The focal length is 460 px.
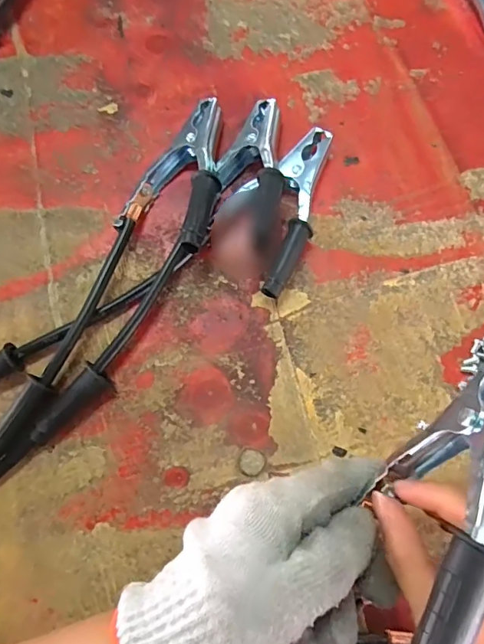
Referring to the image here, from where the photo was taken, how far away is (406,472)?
23.1 centimetres

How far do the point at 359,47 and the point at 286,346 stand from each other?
29.8cm

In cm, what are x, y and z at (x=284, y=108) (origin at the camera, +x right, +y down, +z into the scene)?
(3.9, -19.2, 40.4)

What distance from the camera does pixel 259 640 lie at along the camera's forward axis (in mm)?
195

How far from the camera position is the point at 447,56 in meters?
0.42

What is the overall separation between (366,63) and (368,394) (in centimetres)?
30.6

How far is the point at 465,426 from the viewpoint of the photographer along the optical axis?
0.20m

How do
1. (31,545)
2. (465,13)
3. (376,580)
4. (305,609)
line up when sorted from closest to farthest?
(305,609) → (376,580) → (31,545) → (465,13)

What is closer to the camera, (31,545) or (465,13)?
(31,545)

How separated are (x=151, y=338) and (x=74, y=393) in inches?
2.64

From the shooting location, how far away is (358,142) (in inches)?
15.51

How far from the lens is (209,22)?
433mm

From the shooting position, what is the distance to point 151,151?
15.47 inches

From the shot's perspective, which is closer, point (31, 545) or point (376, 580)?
point (376, 580)

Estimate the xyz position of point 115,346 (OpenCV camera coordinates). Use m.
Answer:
(-0.091, 0.018, 0.333)

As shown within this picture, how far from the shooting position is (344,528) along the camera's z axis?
0.713 feet

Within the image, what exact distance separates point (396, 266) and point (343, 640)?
0.25 m

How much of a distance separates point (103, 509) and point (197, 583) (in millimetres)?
133

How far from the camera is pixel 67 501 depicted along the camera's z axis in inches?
12.47

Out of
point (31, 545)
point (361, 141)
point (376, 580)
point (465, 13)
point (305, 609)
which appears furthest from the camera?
point (465, 13)

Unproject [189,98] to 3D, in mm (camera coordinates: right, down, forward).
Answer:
(-48, -204, 410)

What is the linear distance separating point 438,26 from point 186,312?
37.2cm

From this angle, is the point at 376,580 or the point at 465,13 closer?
the point at 376,580
